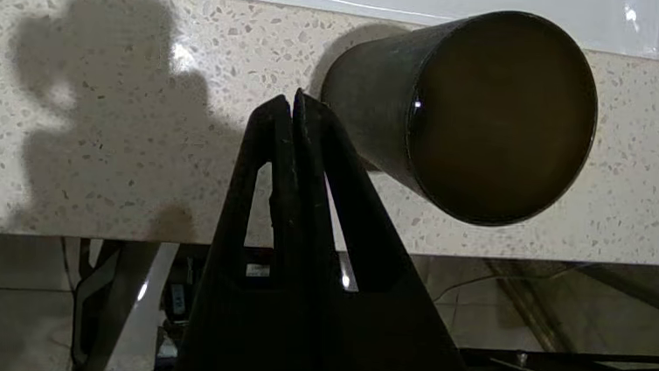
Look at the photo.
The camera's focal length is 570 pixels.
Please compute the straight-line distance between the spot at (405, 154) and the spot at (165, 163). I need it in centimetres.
It comes to 14 cm.
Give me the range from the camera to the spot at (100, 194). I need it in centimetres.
Depth: 27 cm.
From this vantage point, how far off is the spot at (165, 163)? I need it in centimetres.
28 cm or so.
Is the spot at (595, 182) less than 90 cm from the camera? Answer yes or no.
yes
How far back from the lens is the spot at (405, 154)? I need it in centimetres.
About 20 cm.
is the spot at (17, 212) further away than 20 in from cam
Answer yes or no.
no
